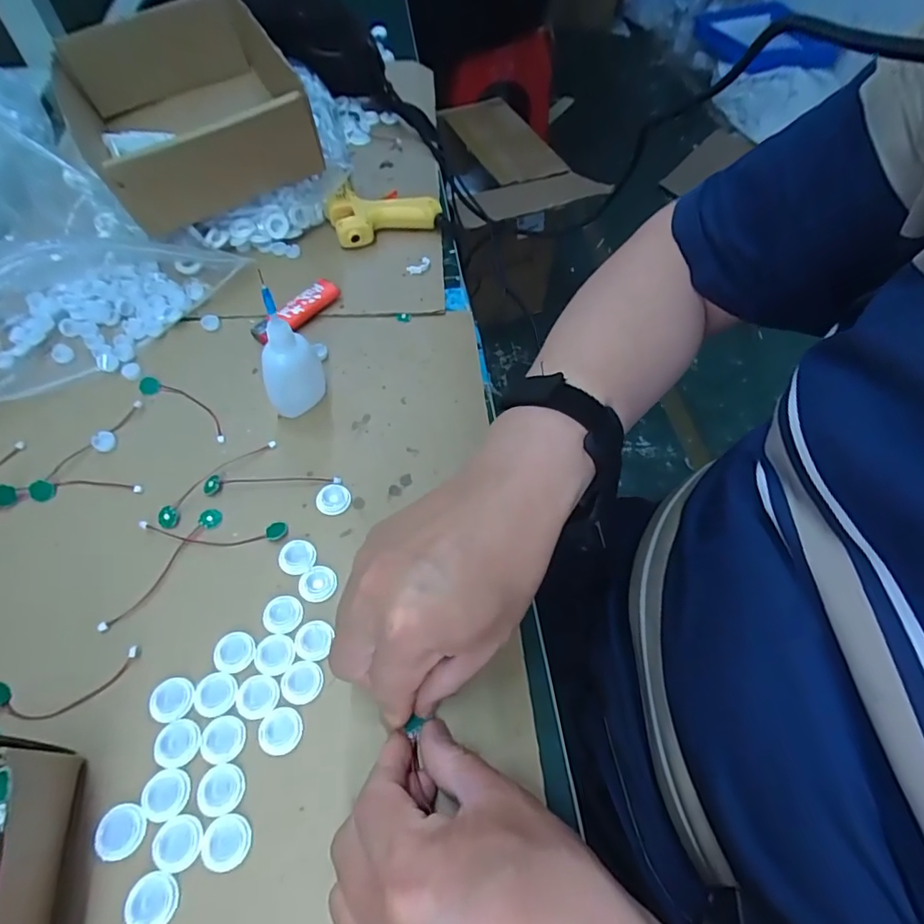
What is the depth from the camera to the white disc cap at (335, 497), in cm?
36.4
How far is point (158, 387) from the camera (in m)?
0.398
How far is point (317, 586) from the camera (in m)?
0.330
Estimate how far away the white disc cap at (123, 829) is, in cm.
26.0
